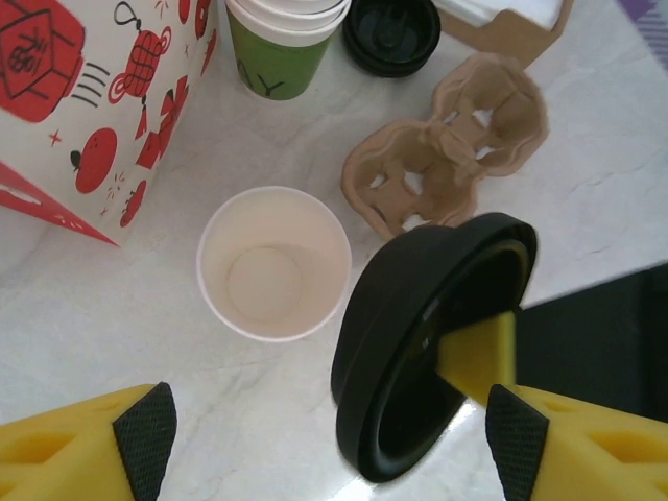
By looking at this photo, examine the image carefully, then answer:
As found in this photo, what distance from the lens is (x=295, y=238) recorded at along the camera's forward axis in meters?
0.292

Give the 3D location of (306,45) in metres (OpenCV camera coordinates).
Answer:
(-0.015, -0.141, 0.279)

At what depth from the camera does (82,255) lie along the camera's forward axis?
0.311m

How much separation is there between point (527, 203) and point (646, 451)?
377 millimetres

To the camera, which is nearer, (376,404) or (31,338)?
(376,404)

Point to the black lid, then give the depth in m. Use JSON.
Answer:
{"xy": [386, 313], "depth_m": 0.099}

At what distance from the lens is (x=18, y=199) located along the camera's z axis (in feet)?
0.900

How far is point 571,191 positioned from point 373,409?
1.353 ft

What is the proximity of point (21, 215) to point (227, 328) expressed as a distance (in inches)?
6.96

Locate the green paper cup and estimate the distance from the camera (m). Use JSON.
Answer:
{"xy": [273, 263], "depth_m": 0.338}

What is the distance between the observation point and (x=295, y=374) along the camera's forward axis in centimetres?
32.7

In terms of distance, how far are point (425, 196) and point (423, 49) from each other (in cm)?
13.4

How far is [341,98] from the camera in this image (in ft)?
1.263

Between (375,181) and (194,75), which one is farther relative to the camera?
(375,181)

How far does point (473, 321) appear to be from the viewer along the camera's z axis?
0.143 meters

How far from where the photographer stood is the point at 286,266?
34.0cm

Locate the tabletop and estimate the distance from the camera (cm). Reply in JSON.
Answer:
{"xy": [105, 334], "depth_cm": 30.4}

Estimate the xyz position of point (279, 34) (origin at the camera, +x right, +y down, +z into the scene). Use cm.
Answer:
(-3.2, -14.1, 26.5)

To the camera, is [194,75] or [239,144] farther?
[239,144]

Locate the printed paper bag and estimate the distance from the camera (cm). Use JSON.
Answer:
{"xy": [94, 94], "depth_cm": 19.3}

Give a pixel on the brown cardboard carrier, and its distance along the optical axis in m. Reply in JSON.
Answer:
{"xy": [449, 146], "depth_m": 0.347}

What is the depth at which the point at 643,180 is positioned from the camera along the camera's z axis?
1.456ft
